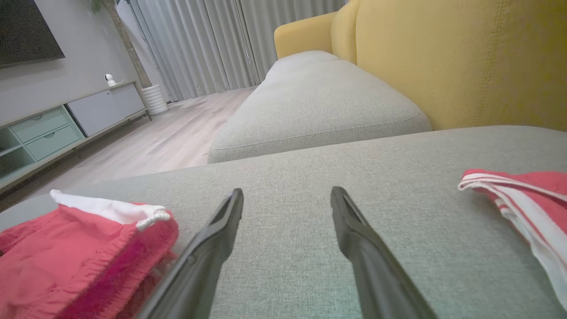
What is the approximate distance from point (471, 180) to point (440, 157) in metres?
0.088

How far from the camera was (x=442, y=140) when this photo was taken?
29.3cm

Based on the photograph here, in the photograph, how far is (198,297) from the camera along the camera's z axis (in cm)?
6.4

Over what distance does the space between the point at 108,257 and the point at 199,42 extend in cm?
388.2

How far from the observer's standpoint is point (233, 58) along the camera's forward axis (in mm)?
3287

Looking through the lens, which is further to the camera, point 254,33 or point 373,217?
point 254,33

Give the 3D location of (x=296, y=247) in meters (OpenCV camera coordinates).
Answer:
(0.010, 0.056, 0.176)

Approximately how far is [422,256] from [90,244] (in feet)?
0.947

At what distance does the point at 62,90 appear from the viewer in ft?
6.629

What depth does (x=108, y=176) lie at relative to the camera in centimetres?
147.1

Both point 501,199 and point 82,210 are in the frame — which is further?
point 82,210

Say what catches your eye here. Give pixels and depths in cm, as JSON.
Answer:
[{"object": "yellow backrest", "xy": [465, 58], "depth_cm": 40.1}]

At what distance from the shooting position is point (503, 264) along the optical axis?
134mm

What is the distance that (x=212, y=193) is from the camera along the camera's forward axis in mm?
271

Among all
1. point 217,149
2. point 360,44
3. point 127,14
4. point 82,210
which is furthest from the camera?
point 127,14

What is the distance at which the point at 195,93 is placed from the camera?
3612 mm

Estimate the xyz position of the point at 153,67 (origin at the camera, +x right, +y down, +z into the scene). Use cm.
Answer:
(-204.1, -173.5, 337.0)

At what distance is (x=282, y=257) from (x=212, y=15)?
384.1cm
